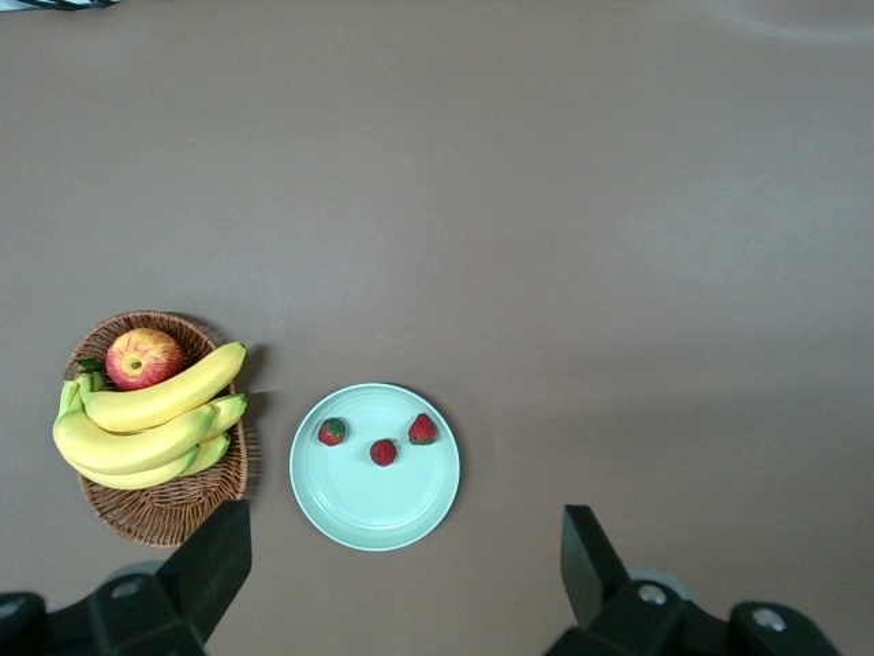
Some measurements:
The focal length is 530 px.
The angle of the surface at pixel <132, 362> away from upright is 78 degrees.
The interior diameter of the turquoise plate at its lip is 19 cm.
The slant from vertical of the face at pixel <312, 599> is 90 degrees.
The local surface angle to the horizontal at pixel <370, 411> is 3 degrees.
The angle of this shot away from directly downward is 3 degrees.
